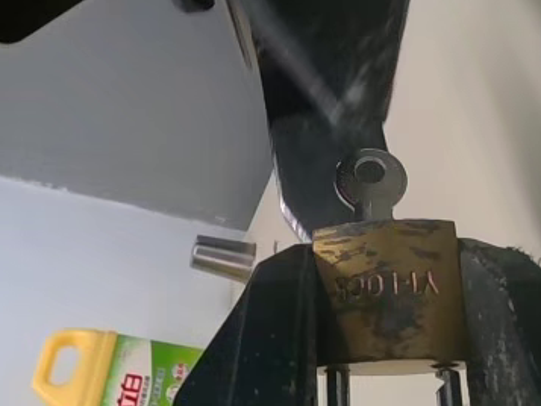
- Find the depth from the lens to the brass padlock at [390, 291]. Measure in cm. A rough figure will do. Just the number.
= 9
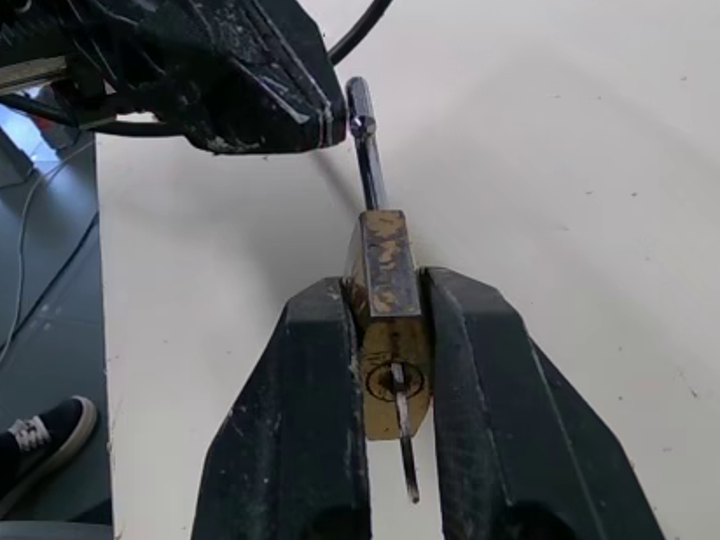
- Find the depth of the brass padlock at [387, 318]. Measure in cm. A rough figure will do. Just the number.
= 9
